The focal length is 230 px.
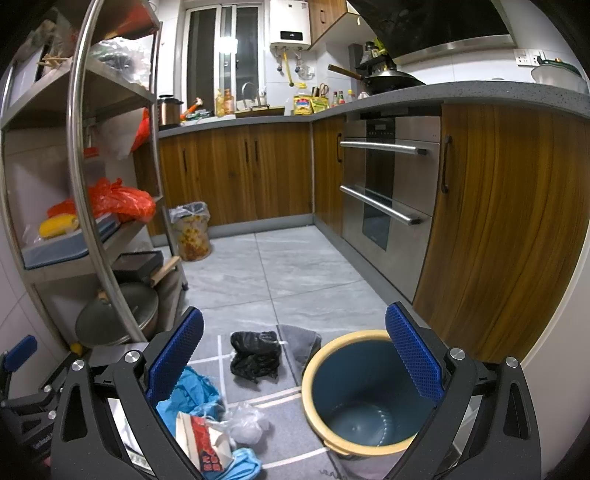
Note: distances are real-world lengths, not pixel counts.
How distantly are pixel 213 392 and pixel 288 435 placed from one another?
142 mm

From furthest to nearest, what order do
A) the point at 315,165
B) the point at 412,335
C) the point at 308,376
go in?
the point at 315,165 > the point at 308,376 > the point at 412,335

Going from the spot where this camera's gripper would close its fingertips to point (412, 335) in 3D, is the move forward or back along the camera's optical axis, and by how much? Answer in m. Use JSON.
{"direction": "back", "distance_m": 0.048}

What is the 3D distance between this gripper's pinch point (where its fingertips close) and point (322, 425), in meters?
0.26

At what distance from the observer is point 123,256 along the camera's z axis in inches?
33.68

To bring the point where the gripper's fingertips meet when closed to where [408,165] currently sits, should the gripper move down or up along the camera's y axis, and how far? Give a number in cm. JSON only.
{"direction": "up", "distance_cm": 28.2}

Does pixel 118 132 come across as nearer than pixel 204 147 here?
Yes

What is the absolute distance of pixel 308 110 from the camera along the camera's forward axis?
1554 millimetres

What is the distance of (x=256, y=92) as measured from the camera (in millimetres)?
1690

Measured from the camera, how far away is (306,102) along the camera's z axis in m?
1.53

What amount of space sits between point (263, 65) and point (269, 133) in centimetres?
92.4

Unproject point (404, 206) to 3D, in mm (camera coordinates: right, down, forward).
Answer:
(354, -124, 677)

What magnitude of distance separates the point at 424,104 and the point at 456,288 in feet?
1.70

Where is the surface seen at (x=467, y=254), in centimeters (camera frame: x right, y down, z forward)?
(42.5, 2.6, 44.5)

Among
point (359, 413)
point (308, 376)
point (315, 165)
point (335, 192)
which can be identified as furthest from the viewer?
point (315, 165)

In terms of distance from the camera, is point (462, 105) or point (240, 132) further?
point (240, 132)

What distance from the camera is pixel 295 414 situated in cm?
29.8

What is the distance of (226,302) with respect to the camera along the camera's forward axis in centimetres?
92.2

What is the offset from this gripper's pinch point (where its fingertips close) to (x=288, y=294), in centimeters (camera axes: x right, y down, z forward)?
(-3.2, 18.1, 84.4)

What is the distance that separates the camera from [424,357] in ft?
0.23

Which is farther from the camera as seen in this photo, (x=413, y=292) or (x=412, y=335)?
(x=413, y=292)

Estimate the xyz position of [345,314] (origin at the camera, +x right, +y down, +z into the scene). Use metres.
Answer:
(0.191, 0.272, 0.837)

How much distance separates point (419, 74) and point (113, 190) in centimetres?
162.4

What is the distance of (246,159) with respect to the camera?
1.36 meters

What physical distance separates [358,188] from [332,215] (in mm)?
365

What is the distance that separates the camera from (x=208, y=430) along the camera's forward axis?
0.720ft

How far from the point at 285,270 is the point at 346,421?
816 millimetres
